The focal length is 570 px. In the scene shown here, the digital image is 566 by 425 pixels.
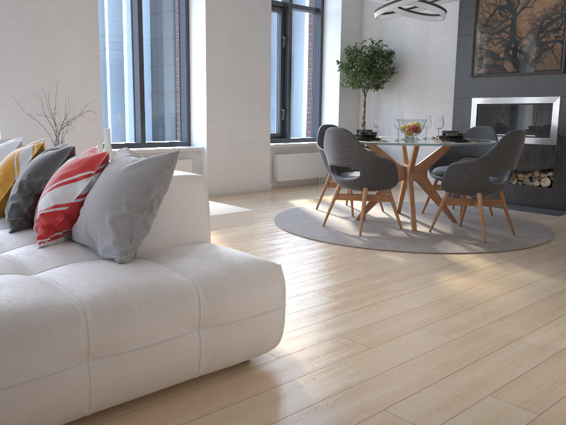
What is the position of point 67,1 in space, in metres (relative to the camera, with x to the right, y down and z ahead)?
(-2.08, -2.03, 5.41)

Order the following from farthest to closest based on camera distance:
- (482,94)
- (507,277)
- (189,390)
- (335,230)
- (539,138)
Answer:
(482,94)
(539,138)
(335,230)
(507,277)
(189,390)

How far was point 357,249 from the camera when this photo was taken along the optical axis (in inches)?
169

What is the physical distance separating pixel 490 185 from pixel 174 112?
12.9 feet

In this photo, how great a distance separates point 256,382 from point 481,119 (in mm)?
5493

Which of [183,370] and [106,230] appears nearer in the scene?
[183,370]

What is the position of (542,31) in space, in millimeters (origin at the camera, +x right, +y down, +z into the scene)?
(2758, -1921, 6105)

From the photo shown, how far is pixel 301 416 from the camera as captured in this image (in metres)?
1.91

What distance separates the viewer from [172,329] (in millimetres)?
1942

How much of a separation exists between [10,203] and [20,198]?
0.21 ft

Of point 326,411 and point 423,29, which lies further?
point 423,29

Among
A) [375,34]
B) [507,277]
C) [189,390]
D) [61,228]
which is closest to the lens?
[189,390]

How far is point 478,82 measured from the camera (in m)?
6.71

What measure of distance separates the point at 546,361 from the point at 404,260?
1.65 m

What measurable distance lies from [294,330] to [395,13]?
381cm

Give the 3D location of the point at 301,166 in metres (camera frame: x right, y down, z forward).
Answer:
(0.25, -0.64, 7.88)

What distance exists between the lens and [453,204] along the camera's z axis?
4827 mm

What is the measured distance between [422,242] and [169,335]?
2955 millimetres

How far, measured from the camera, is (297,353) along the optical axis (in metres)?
2.41

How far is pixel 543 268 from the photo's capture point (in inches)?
151

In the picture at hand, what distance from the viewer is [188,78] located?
6827mm

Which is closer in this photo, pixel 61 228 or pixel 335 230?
pixel 61 228

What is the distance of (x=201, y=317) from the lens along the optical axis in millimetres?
2017
